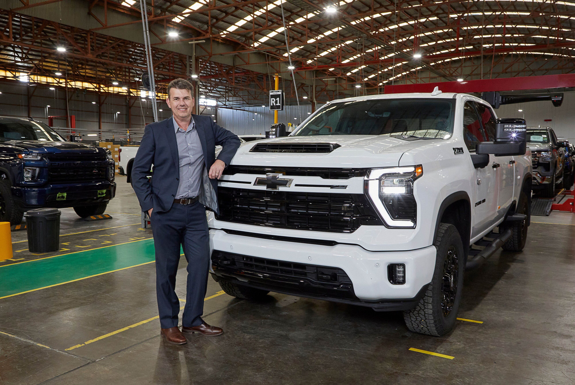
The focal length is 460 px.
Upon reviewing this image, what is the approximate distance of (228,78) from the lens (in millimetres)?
33906

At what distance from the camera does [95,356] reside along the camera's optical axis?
310 centimetres

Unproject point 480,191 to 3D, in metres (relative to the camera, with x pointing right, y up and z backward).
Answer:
(1.70, 0.01, -4.05)

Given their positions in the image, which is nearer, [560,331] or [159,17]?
[560,331]

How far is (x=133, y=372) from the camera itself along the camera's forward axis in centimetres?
288

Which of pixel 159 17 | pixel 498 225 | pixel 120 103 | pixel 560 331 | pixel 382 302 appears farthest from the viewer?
pixel 120 103

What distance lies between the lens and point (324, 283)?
294 centimetres

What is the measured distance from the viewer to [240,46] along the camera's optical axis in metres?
28.6

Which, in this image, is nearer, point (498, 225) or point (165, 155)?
point (165, 155)

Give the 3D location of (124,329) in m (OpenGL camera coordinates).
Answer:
(-1.27, -1.07, -3.60)

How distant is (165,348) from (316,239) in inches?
52.9

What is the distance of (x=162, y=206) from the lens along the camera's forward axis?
3.22m

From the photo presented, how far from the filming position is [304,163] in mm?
3076

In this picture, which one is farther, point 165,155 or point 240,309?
point 240,309

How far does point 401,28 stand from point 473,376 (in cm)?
3042

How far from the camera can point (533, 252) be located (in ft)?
20.8

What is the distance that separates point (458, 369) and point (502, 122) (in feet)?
7.35

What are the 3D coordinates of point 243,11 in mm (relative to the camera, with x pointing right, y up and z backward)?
(-2171, 8994, -22797)

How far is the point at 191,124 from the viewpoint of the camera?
3406mm

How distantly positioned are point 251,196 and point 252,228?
24cm

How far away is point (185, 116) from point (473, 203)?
242cm

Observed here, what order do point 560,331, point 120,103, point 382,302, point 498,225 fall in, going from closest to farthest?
point 382,302 < point 560,331 < point 498,225 < point 120,103

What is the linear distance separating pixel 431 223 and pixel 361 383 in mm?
1073
